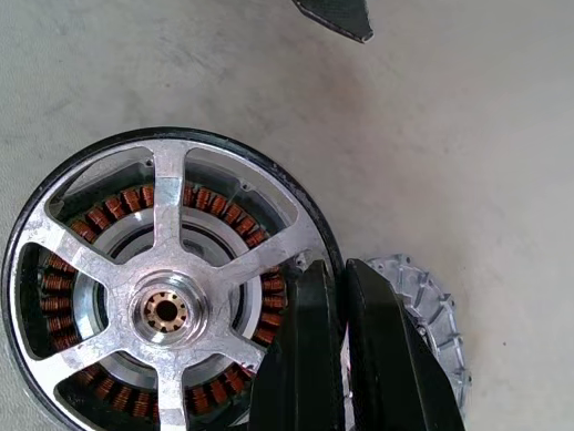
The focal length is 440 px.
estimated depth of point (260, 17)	228 millimetres
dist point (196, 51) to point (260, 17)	44 millimetres
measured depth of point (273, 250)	101 millimetres
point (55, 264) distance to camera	103 millimetres
